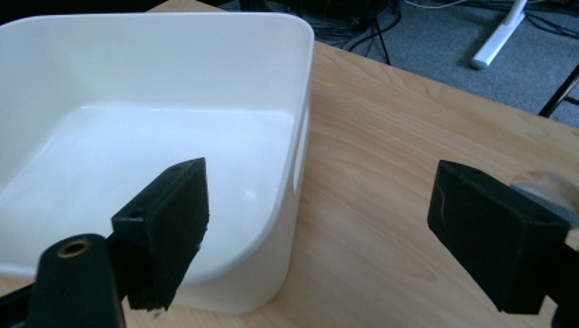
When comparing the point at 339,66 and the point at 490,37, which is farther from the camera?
the point at 490,37

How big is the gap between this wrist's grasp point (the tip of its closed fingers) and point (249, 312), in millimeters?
115

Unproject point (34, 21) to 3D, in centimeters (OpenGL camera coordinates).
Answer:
(-22.3, 12.5, -25.9)

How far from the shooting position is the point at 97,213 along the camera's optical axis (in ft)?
0.786

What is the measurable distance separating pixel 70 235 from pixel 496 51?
156.9cm

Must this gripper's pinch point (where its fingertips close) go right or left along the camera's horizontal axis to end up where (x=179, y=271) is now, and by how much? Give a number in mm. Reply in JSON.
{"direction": "left", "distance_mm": 38}

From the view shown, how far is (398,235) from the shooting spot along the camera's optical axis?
204mm

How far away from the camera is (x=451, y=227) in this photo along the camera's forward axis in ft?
0.293

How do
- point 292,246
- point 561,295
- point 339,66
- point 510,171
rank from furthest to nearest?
point 339,66 → point 510,171 → point 292,246 → point 561,295

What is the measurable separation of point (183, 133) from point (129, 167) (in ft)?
0.188

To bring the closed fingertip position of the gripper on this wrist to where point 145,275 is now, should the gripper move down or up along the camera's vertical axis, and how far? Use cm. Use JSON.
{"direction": "down", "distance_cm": 1.9}

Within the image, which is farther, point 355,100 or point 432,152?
point 355,100

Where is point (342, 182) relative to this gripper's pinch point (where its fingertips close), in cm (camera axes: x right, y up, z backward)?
(3.3, -0.8, -12.2)

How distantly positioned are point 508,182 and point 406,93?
0.396 ft

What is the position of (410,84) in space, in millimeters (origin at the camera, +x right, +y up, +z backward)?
(124, 81, -302)

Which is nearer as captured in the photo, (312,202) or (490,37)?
(312,202)

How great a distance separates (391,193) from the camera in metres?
0.225

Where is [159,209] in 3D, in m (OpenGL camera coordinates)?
(-0.030, -0.011, -0.068)

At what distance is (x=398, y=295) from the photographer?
180 millimetres

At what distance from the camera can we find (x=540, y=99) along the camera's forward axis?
1102 mm

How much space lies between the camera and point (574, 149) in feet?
0.768

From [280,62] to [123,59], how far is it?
0.152 meters

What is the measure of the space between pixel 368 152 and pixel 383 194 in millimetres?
43

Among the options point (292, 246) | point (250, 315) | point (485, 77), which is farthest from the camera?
point (485, 77)

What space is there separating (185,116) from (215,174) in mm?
87

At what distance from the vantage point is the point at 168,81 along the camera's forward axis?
0.288 m

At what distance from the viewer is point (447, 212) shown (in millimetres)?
91
